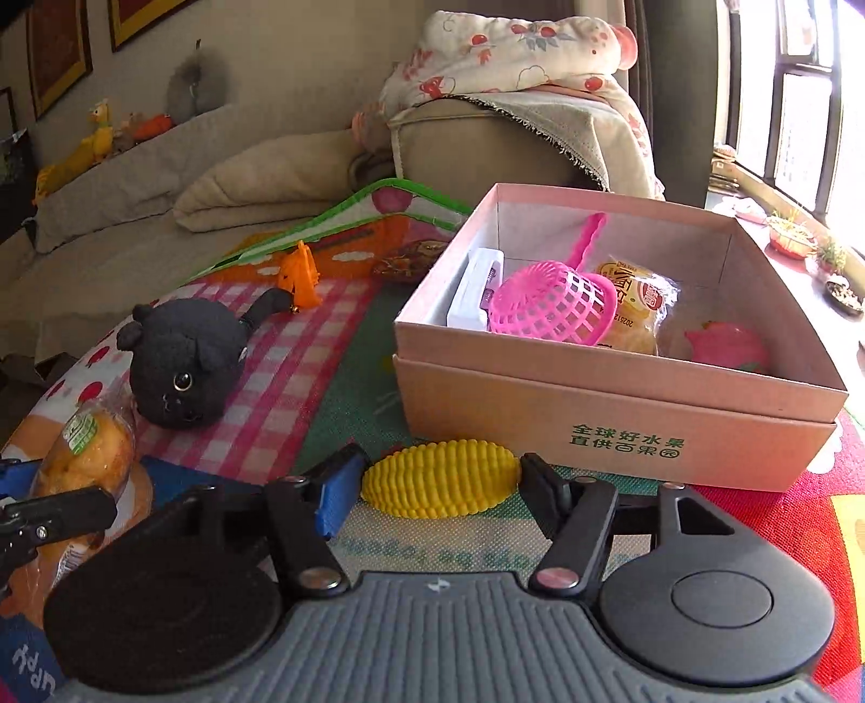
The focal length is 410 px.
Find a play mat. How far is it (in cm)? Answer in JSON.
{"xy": [301, 389], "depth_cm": 23.1}
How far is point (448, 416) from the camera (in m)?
0.175
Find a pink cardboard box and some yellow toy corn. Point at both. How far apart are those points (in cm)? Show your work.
Pink cardboard box: pixel (616, 427), depth ≈ 14.7 cm
Yellow toy corn: pixel (440, 479), depth ≈ 12.7 cm
Offset in the image plane ≈ 7.0 cm
Depth offset = 14.7 - 12.7 = 2.0 cm
Total distance = √(offset in the image plane² + depth offset²) = √(7.0² + 2.0²) = 7.3 cm
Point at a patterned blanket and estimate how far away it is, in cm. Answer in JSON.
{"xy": [518, 54], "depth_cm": 35.5}
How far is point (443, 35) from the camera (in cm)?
38.7
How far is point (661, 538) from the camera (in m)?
0.063
